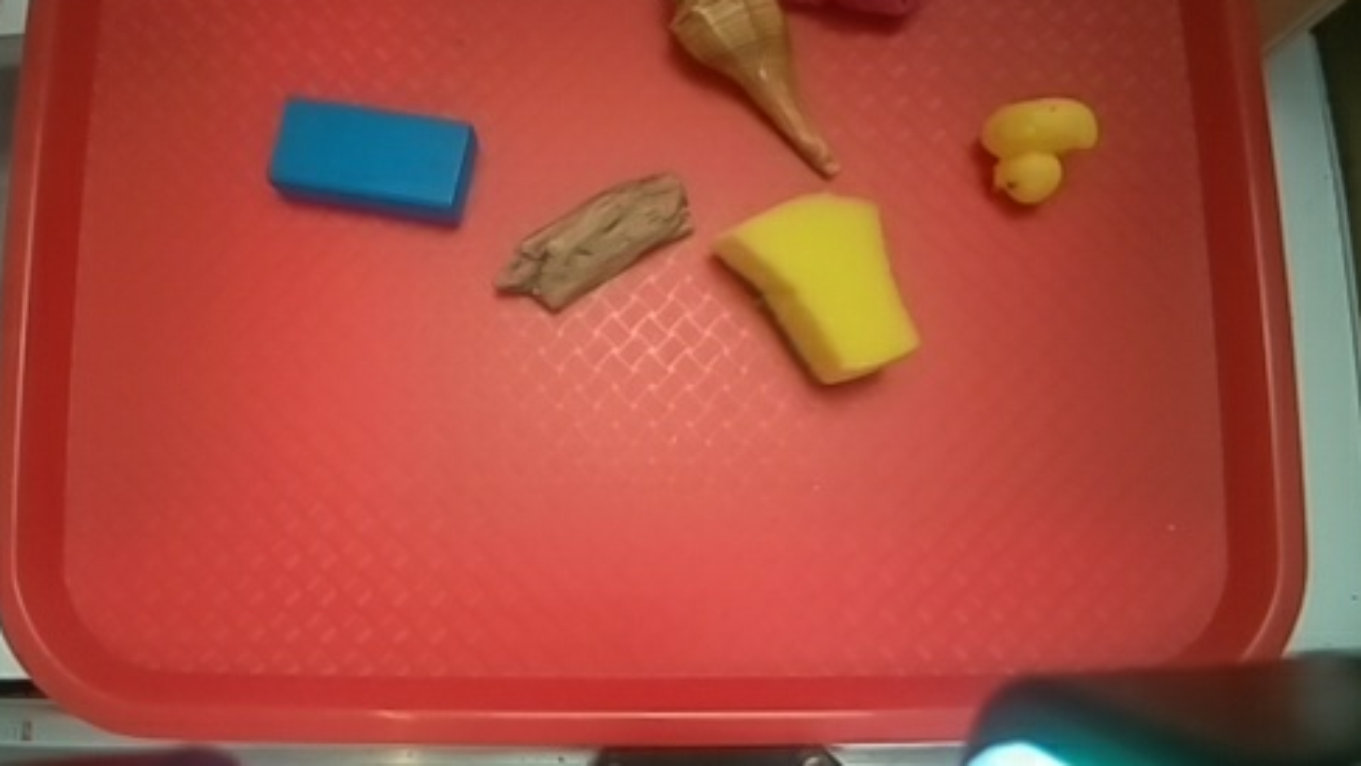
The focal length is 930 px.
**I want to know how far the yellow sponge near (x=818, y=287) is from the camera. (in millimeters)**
Around 264 millimeters

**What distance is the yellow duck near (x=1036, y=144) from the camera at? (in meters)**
Around 0.279 meters

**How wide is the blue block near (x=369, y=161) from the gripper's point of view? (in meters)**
Around 0.032 meters

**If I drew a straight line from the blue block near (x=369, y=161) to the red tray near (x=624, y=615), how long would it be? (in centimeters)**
Around 16.2 centimeters

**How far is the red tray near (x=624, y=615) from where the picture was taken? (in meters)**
Around 0.287 meters

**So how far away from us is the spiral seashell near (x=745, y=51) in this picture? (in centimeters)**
Around 28.5 centimeters

